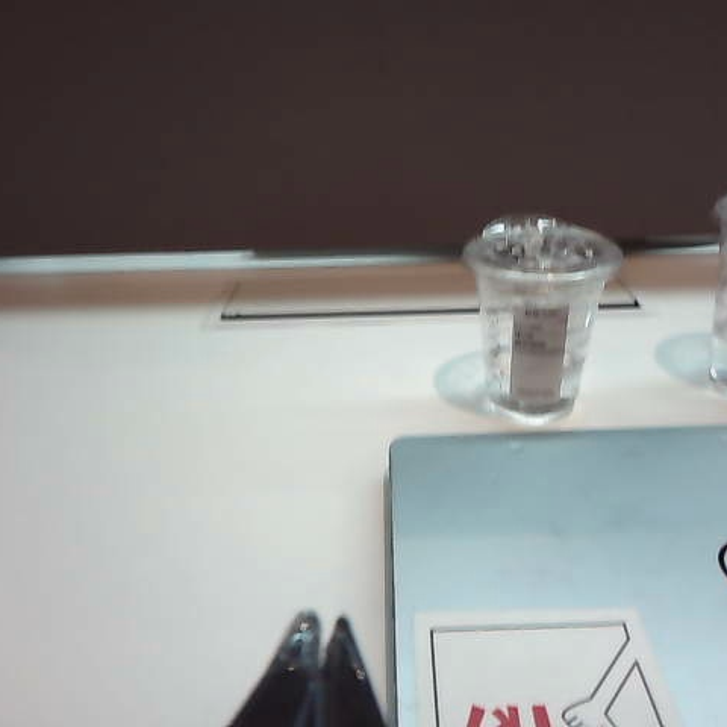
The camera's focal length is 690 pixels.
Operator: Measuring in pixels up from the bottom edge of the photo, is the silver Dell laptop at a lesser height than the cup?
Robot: Yes.
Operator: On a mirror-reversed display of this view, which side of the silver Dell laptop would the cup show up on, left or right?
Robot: Right.
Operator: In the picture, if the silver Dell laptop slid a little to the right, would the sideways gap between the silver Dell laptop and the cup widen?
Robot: Yes.
